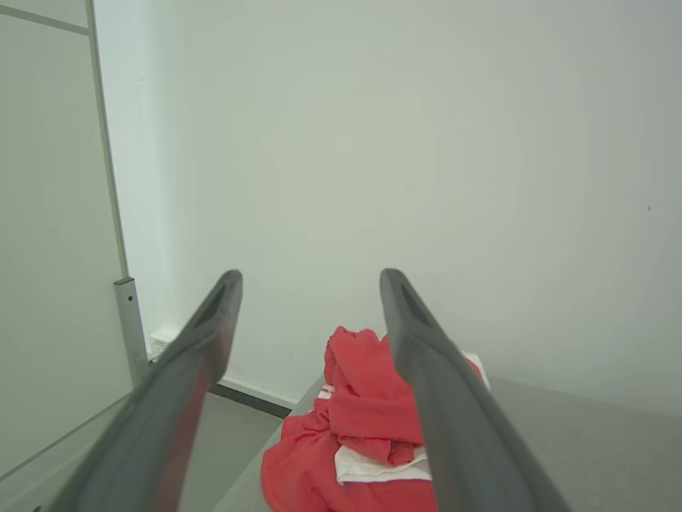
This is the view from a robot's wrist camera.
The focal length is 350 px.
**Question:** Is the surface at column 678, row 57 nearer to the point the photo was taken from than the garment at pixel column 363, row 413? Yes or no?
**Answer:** no

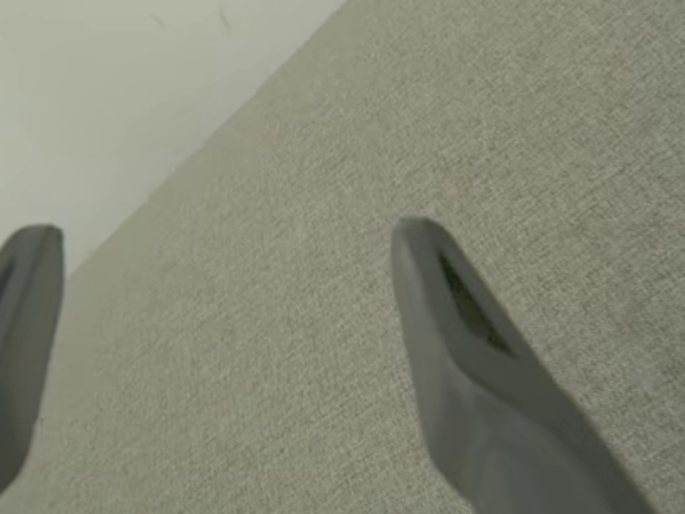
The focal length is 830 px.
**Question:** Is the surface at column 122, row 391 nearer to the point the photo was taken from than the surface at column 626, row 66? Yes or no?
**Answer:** no

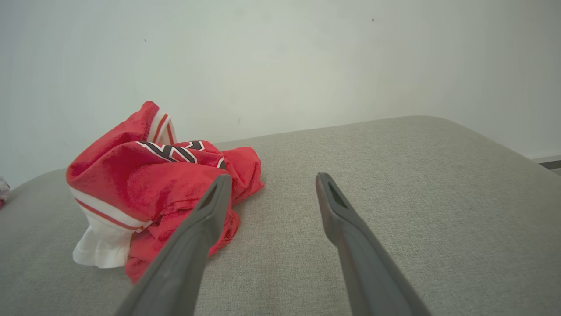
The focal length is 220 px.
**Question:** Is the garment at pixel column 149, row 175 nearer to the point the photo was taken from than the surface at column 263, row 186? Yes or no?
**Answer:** yes

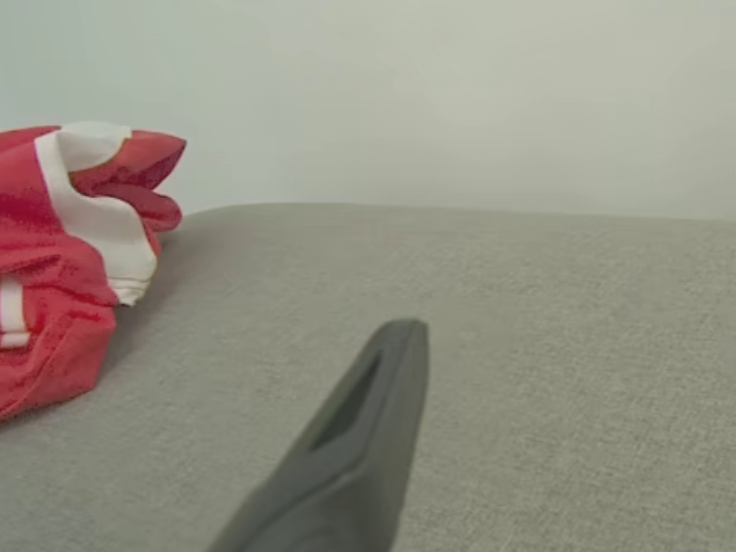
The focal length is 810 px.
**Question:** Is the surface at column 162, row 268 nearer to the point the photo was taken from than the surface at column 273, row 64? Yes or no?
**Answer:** yes

